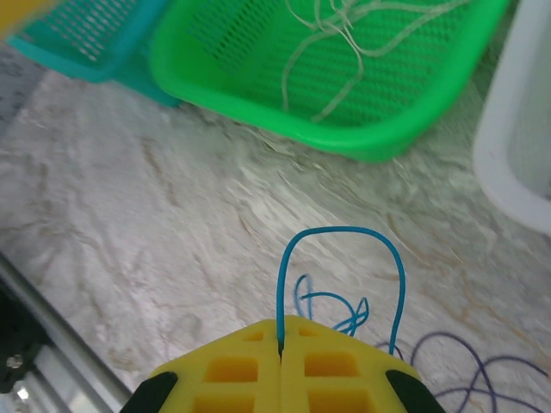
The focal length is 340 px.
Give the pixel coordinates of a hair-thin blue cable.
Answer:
(344, 229)

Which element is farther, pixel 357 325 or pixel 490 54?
pixel 490 54

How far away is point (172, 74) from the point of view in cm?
28.2

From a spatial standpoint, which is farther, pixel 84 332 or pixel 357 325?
pixel 84 332

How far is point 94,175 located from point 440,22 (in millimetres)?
420

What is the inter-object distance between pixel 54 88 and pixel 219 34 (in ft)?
1.207

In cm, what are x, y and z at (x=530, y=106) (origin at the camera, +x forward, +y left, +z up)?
(18.9, -14.5, 5.7)

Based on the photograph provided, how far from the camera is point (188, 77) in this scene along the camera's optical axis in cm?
30.9

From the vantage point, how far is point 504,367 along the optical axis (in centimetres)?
20.6

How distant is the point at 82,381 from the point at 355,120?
1.184ft

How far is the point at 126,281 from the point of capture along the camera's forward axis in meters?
0.346

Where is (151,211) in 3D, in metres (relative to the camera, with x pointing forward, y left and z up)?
(0.366, 0.136, -0.005)

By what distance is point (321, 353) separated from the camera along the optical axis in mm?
71

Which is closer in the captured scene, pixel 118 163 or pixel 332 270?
pixel 332 270

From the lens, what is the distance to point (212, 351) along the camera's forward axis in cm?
7.2

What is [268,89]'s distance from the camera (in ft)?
1.159

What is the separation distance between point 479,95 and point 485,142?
147 mm

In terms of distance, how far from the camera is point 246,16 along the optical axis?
1.154 feet
